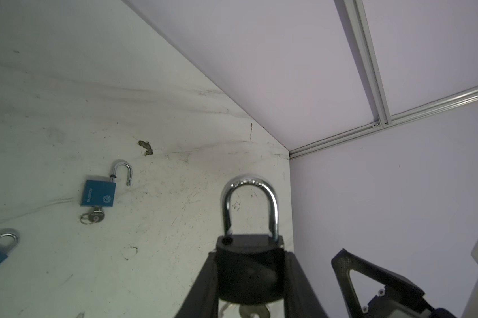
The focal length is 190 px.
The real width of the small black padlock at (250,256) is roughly 3.1 cm.
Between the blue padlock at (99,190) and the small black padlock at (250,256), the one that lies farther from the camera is the blue padlock.
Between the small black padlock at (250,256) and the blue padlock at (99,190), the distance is 29.8 cm.
